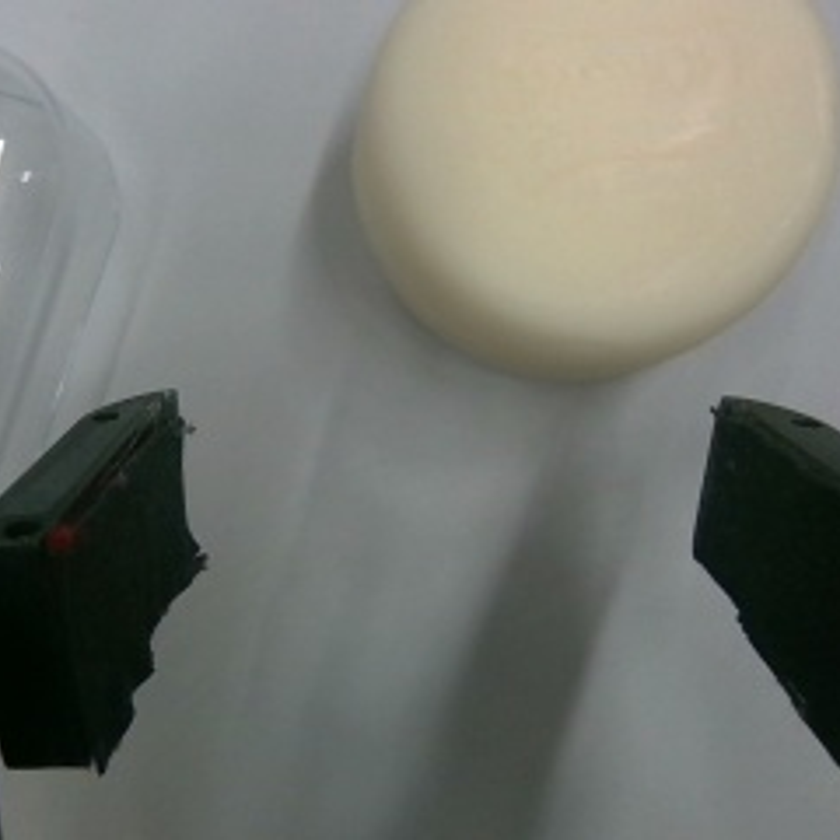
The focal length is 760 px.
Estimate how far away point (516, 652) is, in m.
0.129
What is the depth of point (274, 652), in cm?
13.1
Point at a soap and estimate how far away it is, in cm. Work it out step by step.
Location: (600, 134)
Endpoints: (355, 190), (827, 190)
Size in pixels = 827 − 355 = 472 px
Real size ≈ 6.1 cm
Depth = focal length × real size / size in pixels = 760 × 6.1 / 472 = 9.8 cm
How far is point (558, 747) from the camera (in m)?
0.128
